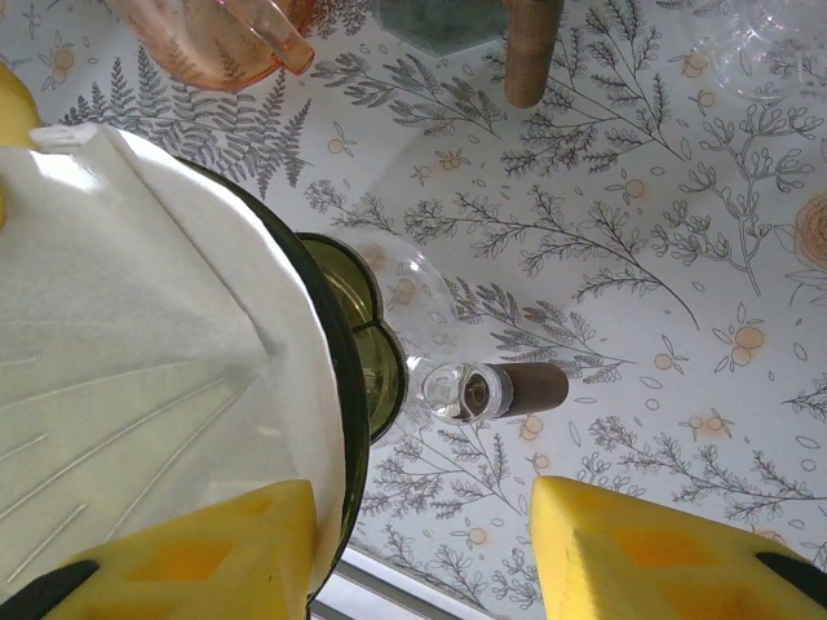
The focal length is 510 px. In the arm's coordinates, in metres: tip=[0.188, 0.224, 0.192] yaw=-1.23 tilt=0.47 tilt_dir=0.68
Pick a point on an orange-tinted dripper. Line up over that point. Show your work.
Orange-tinted dripper: at (219, 38)
Where the gripper would land: (457, 417)
Gap right in the picture: about -0.141 m
Gap up in the picture: about 0.193 m
Picture right, in the arm's axes = (cos(yaw), sin(yaw)) = (cos(-1.23), sin(-1.23)) = (0.334, -0.942)
Picture up, in the arm's axes = (-sin(yaw), cos(yaw)) = (0.942, 0.334)
Move = gap right * picture right + gap up * picture up = -0.141 * (0.334, -0.942) + 0.193 * (0.942, 0.334) = (0.135, 0.197) m
Goal = tip + move = (0.188, 0.224) + (0.135, 0.197) = (0.323, 0.421) m
Length of the move = sqrt(0.135^2 + 0.197^2) = 0.239 m
Lined up before the move (within 0.02 m)? 0.239 >= 0.02, so no
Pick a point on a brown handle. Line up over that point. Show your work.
Brown handle: at (517, 386)
Where the gripper would land: (457, 417)
Gap right in the picture: about 0.020 m
Gap up in the picture: about 0.007 m
Picture right, in the arm's axes = (cos(yaw), sin(yaw)) = (cos(-1.23), sin(-1.23)) = (0.334, -0.942)
Picture up, in the arm's axes = (-sin(yaw), cos(yaw)) = (0.942, 0.334)
Move = gap right * picture right + gap up * picture up = 0.020 * (0.334, -0.942) + 0.007 * (0.942, 0.334) = (0.013, -0.017) m
Goal = tip + move = (0.188, 0.224) + (0.013, -0.017) = (0.201, 0.207) m
Length of the move = sqrt(0.013^2 + (-0.017)^2) = 0.021 m
Lined up before the move (within 0.02 m)? 0.021 >= 0.02, so no
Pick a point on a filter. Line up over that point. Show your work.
Filter: at (128, 336)
Where the gripper would land: (457, 417)
Gap right in the picture: about -0.073 m
Gap up in the picture: about 0.031 m
Picture right, in the arm's axes = (cos(yaw), sin(yaw)) = (cos(-1.23), sin(-1.23)) = (0.334, -0.942)
Picture up, in the arm's axes = (-sin(yaw), cos(yaw)) = (0.942, 0.334)
Move = gap right * picture right + gap up * picture up = -0.073 * (0.334, -0.942) + 0.031 * (0.942, 0.334) = (0.005, 0.079) m
Goal = tip + move = (0.188, 0.224) + (0.005, 0.079) = (0.193, 0.303) m
Length of the move = sqrt(0.005^2 + 0.079^2) = 0.079 m
Lined up before the move (within 0.02 m)? 0.079 >= 0.02, so no
